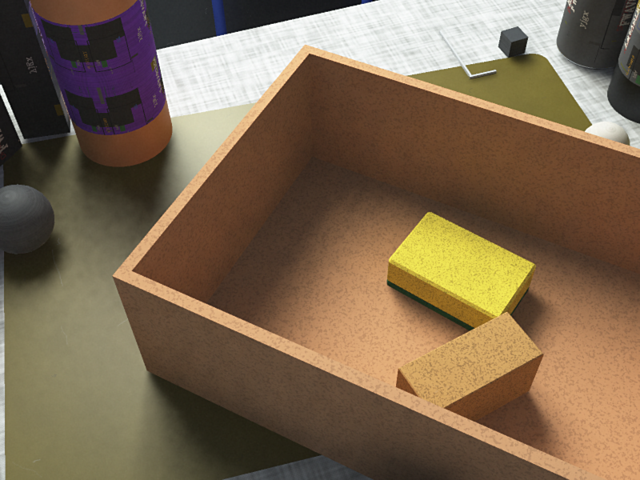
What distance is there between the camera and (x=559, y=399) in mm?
571

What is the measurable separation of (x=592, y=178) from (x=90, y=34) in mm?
398

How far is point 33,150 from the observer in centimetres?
74.1

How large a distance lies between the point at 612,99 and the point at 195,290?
0.45 metres

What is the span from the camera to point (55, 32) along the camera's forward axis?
24.25 inches

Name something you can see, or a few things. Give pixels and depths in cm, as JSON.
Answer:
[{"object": "ball", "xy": [24, 219], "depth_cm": 62.7}, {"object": "block", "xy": [513, 42], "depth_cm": 80.2}, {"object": "box", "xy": [475, 370], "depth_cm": 52.7}, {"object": "hex key", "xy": [462, 64], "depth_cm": 80.7}]

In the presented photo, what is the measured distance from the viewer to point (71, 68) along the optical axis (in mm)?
641

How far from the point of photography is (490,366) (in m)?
0.53

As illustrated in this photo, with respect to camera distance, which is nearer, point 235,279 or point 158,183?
point 235,279

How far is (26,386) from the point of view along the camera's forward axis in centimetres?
58.7

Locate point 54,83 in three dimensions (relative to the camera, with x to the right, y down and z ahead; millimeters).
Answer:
(-239, -141, 716)

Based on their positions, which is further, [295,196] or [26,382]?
[295,196]

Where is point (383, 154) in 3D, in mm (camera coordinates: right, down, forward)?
(55, -73, 681)

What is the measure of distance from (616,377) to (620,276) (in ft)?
0.31

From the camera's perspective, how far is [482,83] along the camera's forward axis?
79.3cm

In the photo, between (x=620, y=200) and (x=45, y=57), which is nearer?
(x=620, y=200)

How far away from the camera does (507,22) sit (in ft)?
2.81

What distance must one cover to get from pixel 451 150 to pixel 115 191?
0.976ft
